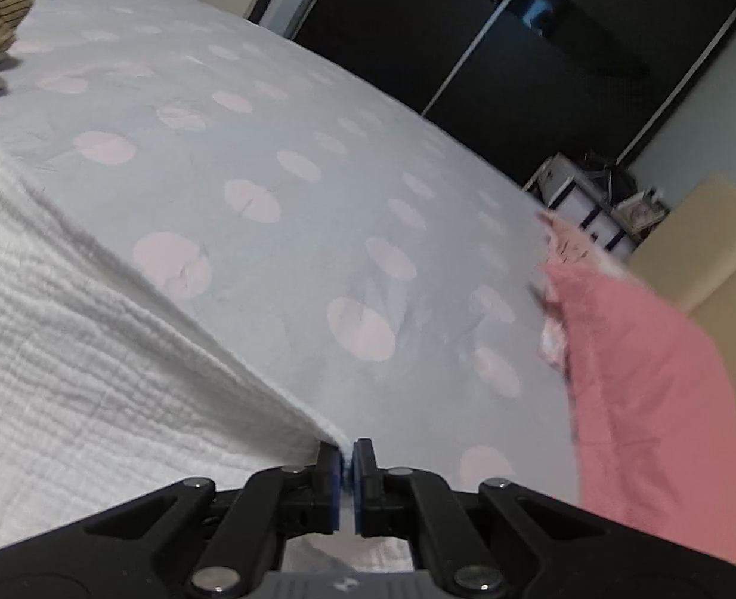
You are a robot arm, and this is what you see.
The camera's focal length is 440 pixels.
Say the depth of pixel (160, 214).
About 36.3 cm
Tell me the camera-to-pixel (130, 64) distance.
About 55.4 cm
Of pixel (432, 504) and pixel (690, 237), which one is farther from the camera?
Pixel (690, 237)
